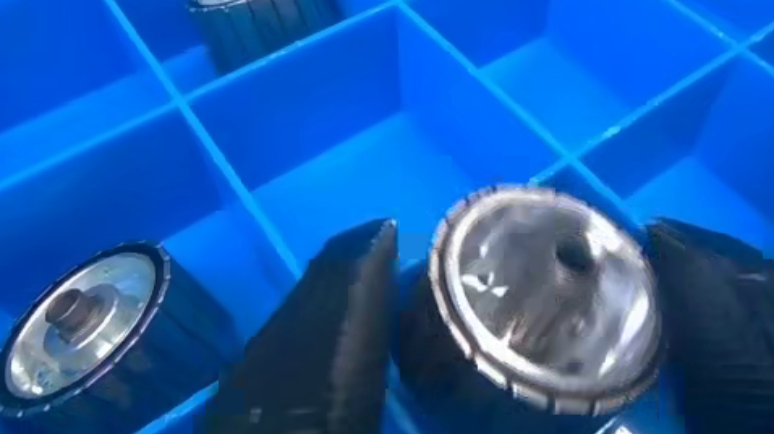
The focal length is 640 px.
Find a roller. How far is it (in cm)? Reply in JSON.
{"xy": [541, 303], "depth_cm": 9.1}
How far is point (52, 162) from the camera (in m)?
0.119
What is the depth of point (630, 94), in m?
0.174
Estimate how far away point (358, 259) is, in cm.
8.8
